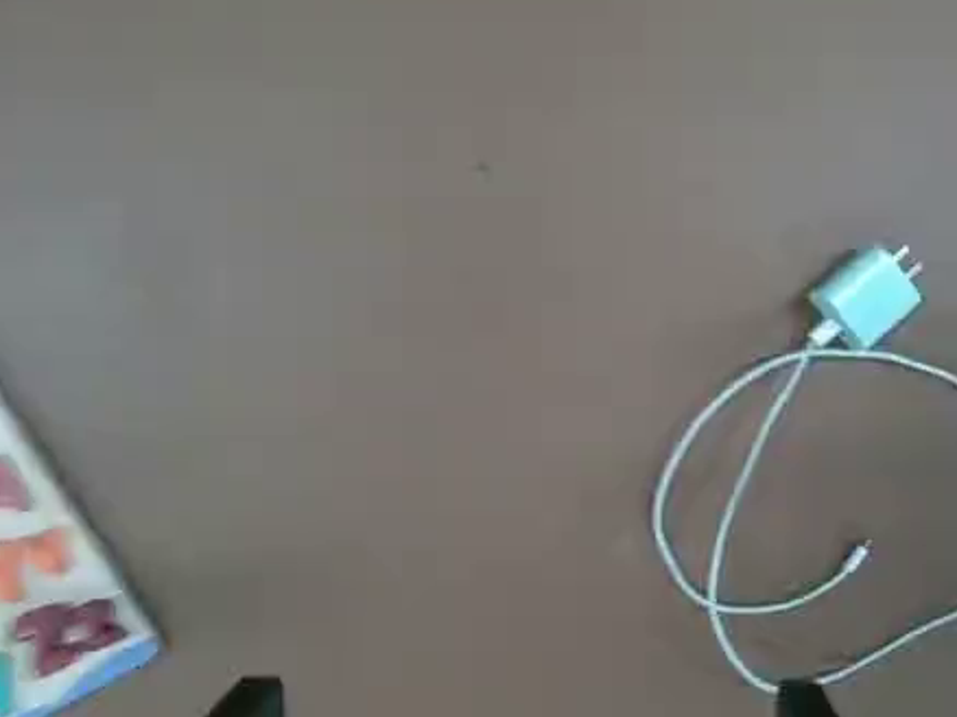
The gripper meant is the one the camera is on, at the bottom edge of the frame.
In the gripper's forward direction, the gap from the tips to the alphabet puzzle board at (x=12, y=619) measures 28.3 cm.
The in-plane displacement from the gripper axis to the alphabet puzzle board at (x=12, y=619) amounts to 30.4 cm to the left and 9.5 cm down.
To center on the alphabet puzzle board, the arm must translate left.
